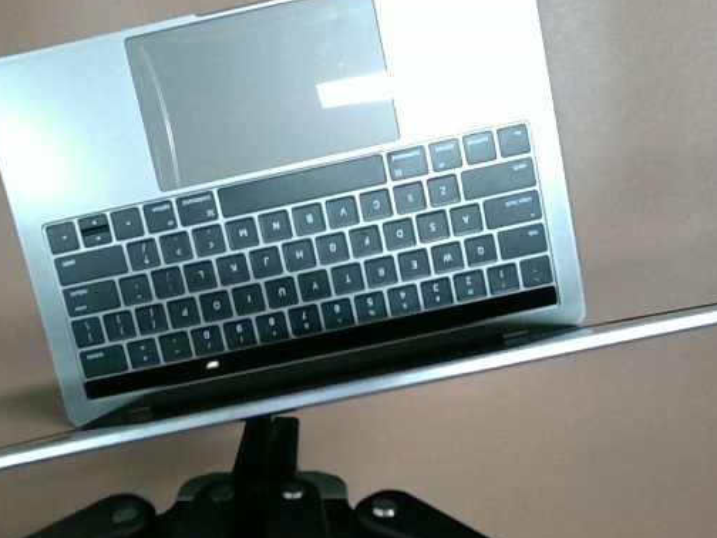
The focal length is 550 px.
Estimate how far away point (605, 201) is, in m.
0.31
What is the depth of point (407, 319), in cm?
31.0
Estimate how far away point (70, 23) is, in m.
0.30
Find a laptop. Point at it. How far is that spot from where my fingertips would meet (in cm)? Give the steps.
Where the fingertips would meet: at (272, 451), depth ≈ 16.4 cm
Laptop: at (298, 192), depth ≈ 30.2 cm
Ahead = object depth - fingertip depth = 30.2 - 16.4 = 13.8 cm
Right of the fingertips ≈ 0.5 cm
Down from the fingertips ≈ -8.9 cm
Total distance = √(ahead² + right² + down²) = √(13.8² + 0.5² + (-8.9)²) = 16.4 cm
